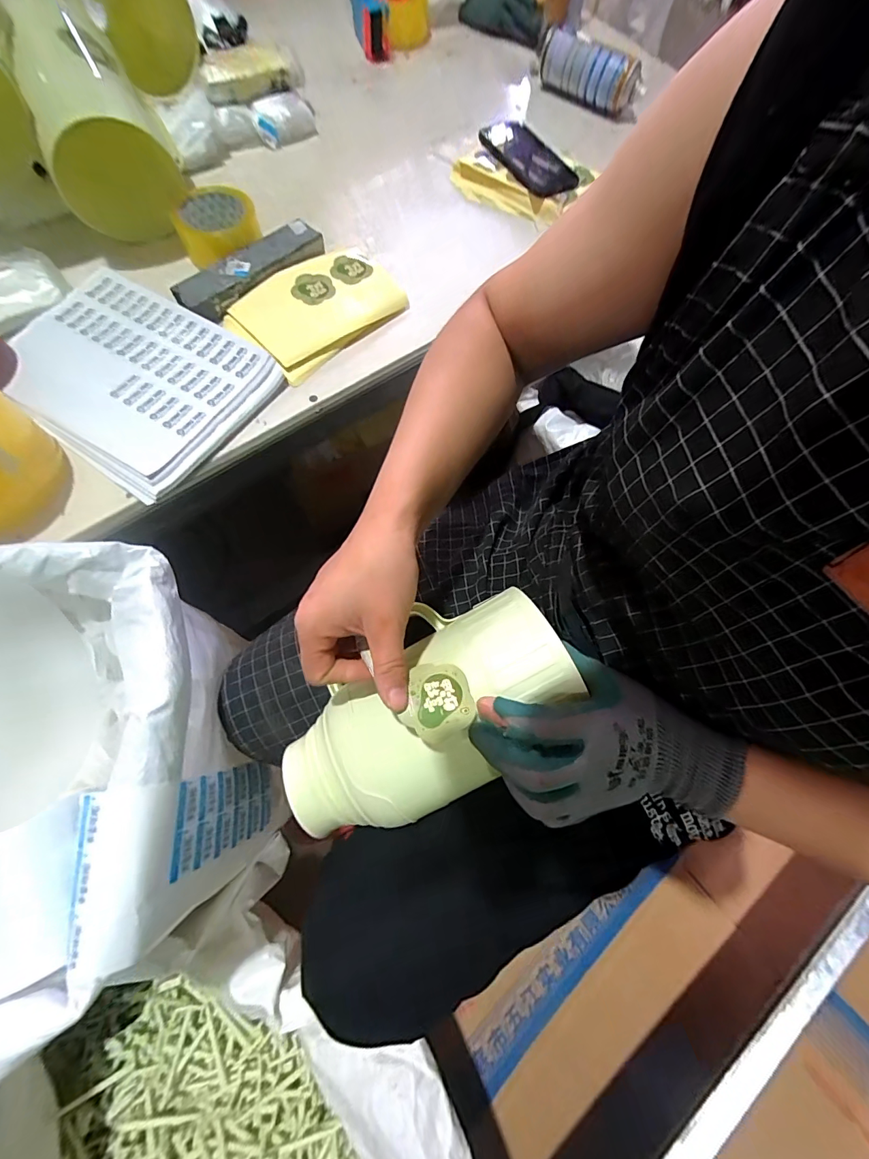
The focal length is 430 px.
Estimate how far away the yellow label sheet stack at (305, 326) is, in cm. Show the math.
Opposite edges: (261, 347), (379, 266)
Physical span: about 18.2 cm
Span in pixels = sqrt((379 - 261)^2 + (347 - 266)^2) = 143 px
Distance = focal length * physical span / span in pixels = 430 * 18.2 / 143 = 54.7 cm
